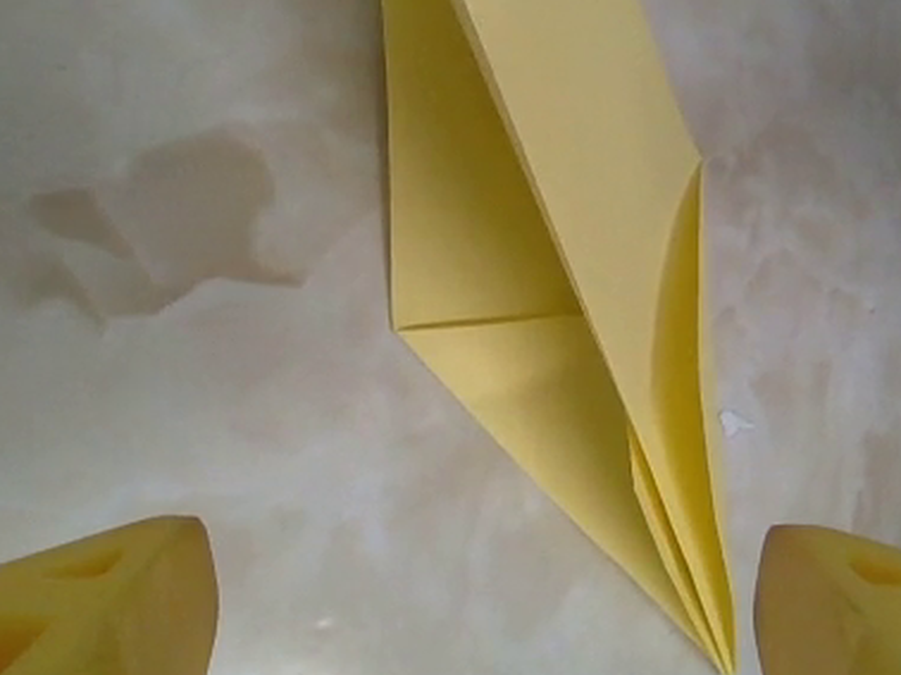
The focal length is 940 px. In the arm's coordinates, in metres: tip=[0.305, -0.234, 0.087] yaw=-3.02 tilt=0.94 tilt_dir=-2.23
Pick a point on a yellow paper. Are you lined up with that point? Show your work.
Yellow paper: pixel (544, 160)
Where the gripper would land if it went straight down: (162, 498)
Offset right in the image ≈ 0.037 m
Offset up in the image ≈ 0.052 m
Image right, in the arm's axes = (cos(yaw), sin(yaw)) = (cos(-3.02), sin(-3.02)) = (-0.993, -0.121)
Image up, in the arm's axes = (-sin(yaw), cos(yaw)) = (0.121, -0.993)
Move = offset right · image right + offset up · image up = 0.037 · (-0.993, -0.121) + 0.052 · (0.121, -0.993) = (-0.030, -0.056) m
Target = tip + move = (0.305, -0.234) + (-0.030, -0.056) = (0.275, -0.290) m
Distance to move = √((-0.030)² + (-0.056)²) = 0.064 m
Lined up (within 0.02 m)? 0.064 ≥ 0.02, so no
